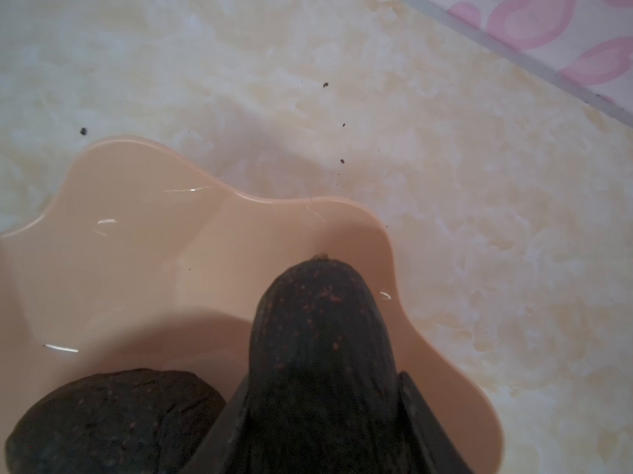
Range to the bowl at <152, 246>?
The camera is 127 mm from the bowl at <152, 246>.
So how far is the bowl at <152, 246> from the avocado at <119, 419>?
I'd say 66 mm.
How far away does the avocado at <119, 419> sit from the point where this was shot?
Roughly 106 mm from the viewpoint.
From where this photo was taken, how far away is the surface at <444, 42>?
213 mm, roughly.
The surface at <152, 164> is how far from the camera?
Roughly 104 mm from the viewpoint.
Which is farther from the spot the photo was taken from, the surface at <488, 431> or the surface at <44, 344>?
The surface at <44, 344> lies farther out.
